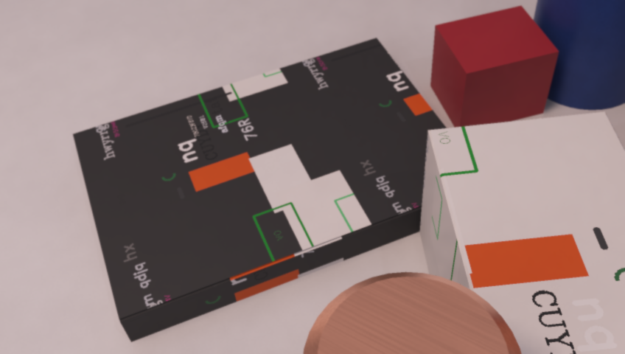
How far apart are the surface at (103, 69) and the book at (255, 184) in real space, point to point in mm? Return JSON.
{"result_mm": 163}
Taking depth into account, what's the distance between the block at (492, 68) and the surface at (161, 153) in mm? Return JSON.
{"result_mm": 180}
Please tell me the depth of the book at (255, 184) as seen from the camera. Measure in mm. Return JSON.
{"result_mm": 354}
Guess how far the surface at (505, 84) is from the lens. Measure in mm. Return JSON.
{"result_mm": 373}
